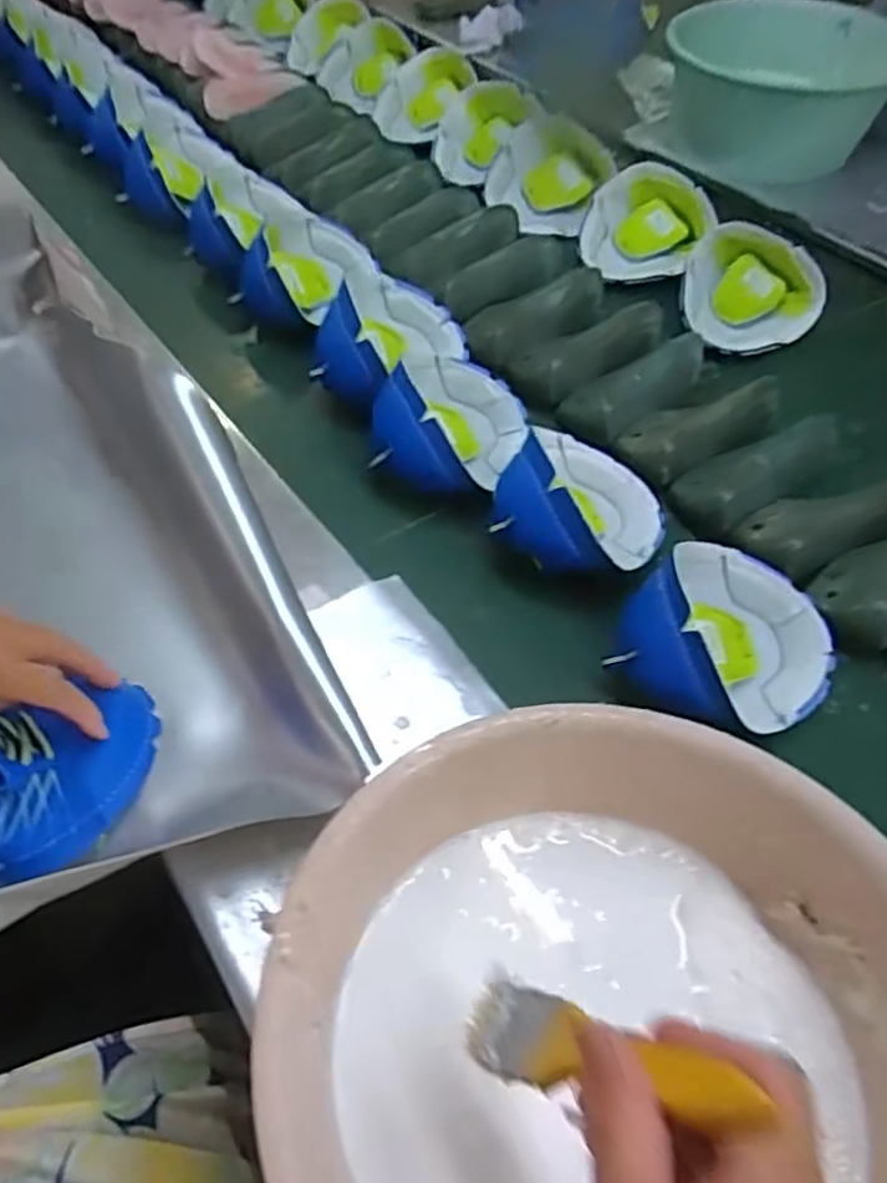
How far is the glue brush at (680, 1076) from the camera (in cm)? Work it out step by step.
Opposite edges: (471, 1016), (766, 1128)
Actual span parallel to the image plane ≈ 11.6 cm
Span in pixels = √((766 − 471)² + (1128 − 1016)²) = 316 px
Focal length ≈ 770 px
Depth = focal length × actual span / span in pixels = 770 × 11.6 / 316 = 28.3 cm
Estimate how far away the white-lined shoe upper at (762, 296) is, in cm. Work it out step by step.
Opposite edges: (680, 295), (827, 294)
Actual span parallel to the image plane ≈ 16.4 cm
Span in pixels = √((827 − 680)² + (295 − 294)²) = 147 px
Depth = focal length × actual span / span in pixels = 770 × 16.4 / 147 = 85.9 cm
